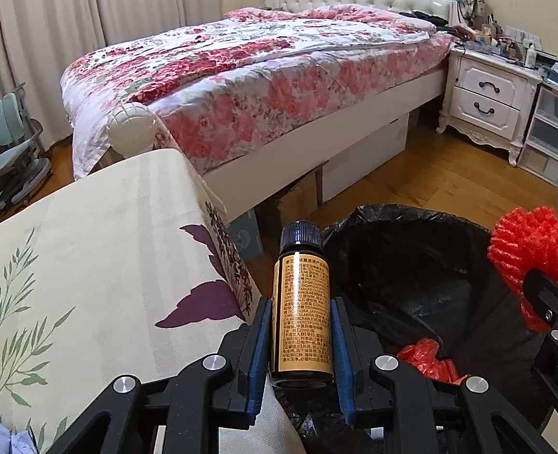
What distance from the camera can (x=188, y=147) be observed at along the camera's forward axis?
593mm

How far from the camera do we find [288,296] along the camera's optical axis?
0.356 feet

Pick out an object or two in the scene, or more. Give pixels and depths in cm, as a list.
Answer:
- black-lined trash bin (402, 269): 31.9 cm
- small brown bottle (301, 313): 10.2 cm
- bed (253, 66): 63.6 cm
- floral tablecloth (84, 260): 19.6 cm

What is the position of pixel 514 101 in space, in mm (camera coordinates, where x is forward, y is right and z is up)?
(1083, 1200, 671)

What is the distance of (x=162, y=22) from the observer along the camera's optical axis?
2.212 meters

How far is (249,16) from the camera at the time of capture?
1.902 m

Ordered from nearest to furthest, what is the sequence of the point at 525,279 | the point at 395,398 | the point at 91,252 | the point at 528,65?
the point at 395,398, the point at 525,279, the point at 91,252, the point at 528,65

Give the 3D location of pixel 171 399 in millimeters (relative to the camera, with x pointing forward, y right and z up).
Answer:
(62, -28, -43)

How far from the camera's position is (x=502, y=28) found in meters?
1.131

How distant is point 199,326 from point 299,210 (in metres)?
0.919

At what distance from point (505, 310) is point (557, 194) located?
156.3 cm

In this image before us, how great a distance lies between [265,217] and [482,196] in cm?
98.3

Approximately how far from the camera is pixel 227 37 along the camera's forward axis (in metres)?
0.926

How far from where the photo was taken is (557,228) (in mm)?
108

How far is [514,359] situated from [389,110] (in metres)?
1.118

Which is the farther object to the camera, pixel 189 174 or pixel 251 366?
pixel 189 174

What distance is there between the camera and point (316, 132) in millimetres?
861

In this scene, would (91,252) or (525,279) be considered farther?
(91,252)
